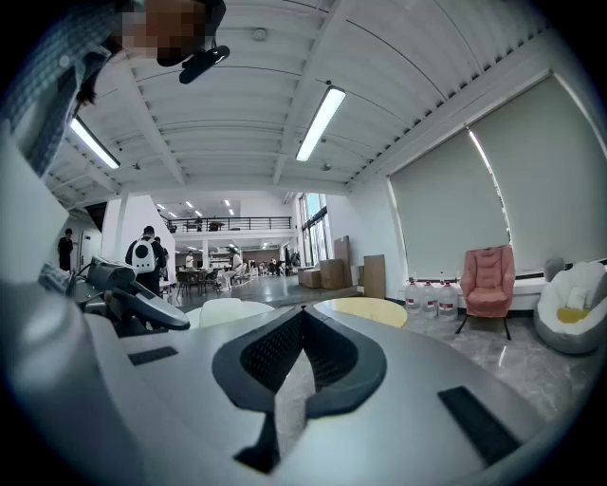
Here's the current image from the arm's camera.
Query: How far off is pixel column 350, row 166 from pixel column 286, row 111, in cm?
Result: 180.8 cm
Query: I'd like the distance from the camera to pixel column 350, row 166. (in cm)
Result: 279.6 cm
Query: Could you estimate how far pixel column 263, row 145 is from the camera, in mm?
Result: 2014 mm
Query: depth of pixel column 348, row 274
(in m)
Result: 3.346 m
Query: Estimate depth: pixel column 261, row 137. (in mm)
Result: 1830 mm
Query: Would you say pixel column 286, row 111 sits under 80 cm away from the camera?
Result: No
